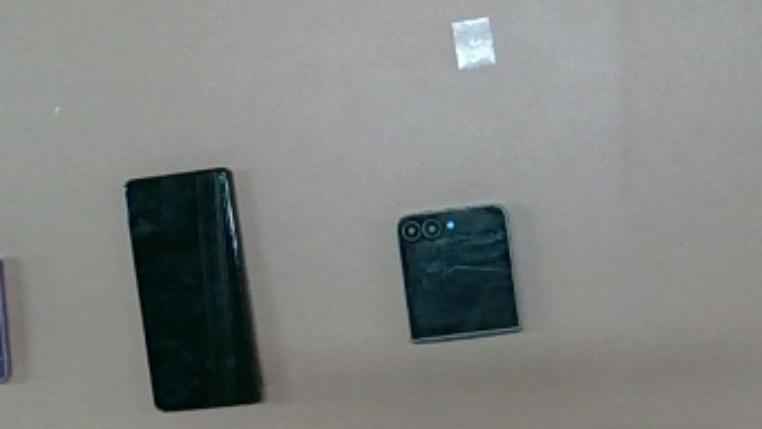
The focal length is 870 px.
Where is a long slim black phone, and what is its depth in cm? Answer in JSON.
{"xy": [186, 249], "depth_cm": 56.7}
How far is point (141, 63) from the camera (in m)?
0.566
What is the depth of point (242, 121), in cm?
56.6
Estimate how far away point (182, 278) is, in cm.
56.9
